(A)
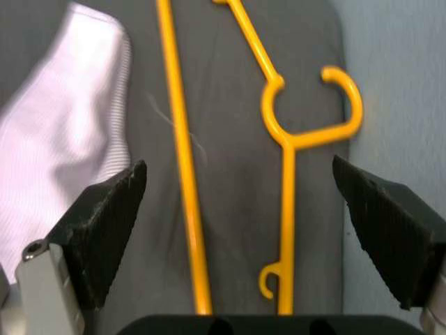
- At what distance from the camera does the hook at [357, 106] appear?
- Roughly 23.4 centimeters
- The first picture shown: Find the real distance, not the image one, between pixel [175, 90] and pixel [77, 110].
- Roughly 8.9 centimeters
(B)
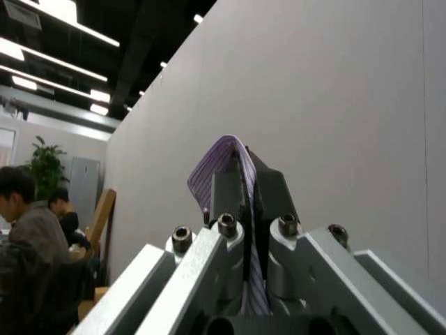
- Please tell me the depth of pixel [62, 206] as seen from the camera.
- Roughly 250.0 centimeters
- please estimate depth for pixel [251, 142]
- Roughly 99.2 centimeters
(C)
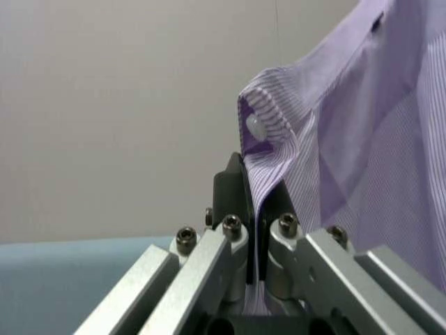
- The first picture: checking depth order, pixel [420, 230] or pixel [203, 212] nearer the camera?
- Pixel [420, 230]
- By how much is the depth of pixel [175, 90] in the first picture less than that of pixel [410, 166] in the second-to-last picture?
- 31.6 centimeters
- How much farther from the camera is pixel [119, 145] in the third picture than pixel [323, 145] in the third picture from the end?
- 51.3 centimeters
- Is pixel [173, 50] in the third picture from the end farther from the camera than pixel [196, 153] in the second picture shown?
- Nope
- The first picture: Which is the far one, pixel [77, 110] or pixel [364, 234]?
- Pixel [77, 110]
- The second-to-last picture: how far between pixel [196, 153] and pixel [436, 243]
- Roughly 118.7 centimeters
